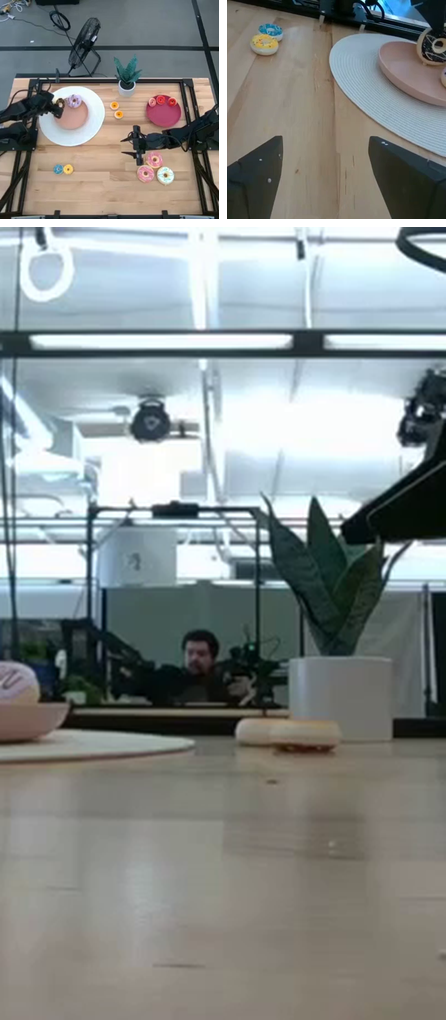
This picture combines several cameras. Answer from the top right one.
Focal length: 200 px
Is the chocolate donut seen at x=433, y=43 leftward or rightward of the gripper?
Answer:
Right.
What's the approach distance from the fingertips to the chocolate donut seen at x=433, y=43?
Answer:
313 millimeters.
